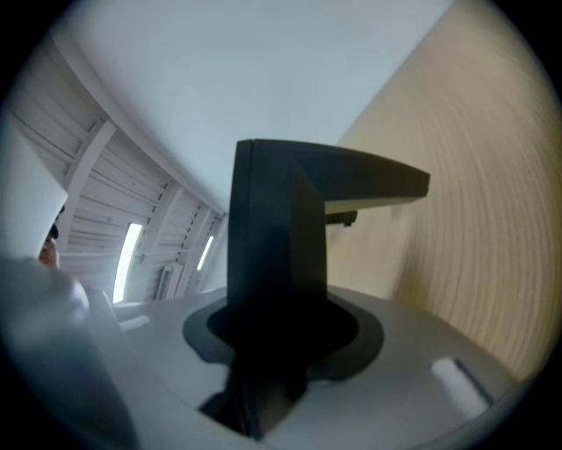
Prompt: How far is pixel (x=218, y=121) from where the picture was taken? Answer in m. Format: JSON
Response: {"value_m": 0.56}

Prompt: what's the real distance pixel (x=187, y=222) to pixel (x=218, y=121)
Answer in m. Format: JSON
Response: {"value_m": 3.31}

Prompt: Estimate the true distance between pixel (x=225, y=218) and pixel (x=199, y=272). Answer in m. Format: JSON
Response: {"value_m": 2.09}

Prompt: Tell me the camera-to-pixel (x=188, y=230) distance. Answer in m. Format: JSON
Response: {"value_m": 3.20}

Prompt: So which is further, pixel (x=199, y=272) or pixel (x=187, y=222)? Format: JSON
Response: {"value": "pixel (x=199, y=272)"}

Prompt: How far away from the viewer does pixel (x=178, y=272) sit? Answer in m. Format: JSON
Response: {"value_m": 2.81}

